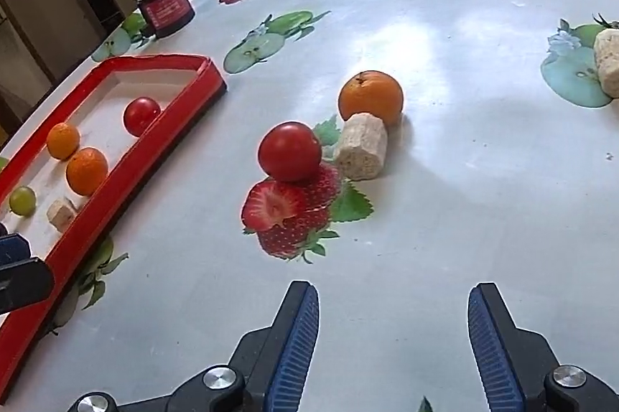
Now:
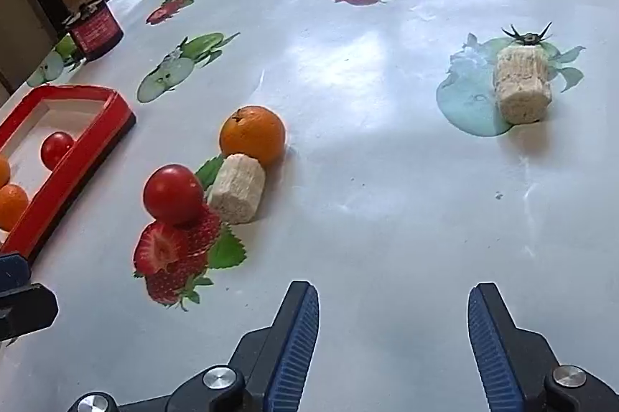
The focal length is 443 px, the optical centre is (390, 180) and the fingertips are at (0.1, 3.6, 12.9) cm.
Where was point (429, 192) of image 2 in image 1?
[547, 152]
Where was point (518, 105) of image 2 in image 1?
out of view
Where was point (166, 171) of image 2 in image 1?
[285, 128]
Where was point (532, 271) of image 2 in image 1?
out of view
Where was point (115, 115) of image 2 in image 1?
[208, 82]
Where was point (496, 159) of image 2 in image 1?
[603, 126]
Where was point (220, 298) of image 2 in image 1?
[348, 249]
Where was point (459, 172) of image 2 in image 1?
[572, 136]
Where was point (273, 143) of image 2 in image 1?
[394, 106]
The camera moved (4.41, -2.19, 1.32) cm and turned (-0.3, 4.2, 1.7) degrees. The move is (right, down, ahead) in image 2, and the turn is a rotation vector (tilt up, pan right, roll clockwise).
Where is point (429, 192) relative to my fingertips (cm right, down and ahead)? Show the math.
Match in image 1: (547, 152)
Lens distortion: too large to triangulate
Estimated depth ≈ 20.0 cm
Right of the camera = (x − centre x) × depth / focal length = (429 − 390) × 20.0 / 443 = 1.8 cm
Down from the camera = (y − centre y) × depth / focal length = (192 − 180) × 20.0 / 443 = 0.5 cm
From the fingertips = (right, down, depth) − fingertips = (1.8, 0.5, 20.0) − (0.1, 3.6, 12.9) = (1.7, -3.1, 7.1) cm
Between the fingers? no
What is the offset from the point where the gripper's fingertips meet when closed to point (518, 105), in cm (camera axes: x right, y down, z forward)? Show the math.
Match in image 1: out of view, so can't triangulate
Estimated depth ≈ 20.4 cm
Right of the camera ≈ 6.2 cm
Down from the camera ≈ -3.6 cm
From the fingertips = (right, down, depth) − fingertips = (6.2, -3.6, 20.4) − (0.1, 3.6, 12.9) = (6.1, -7.2, 7.5) cm
Between the fingers? no
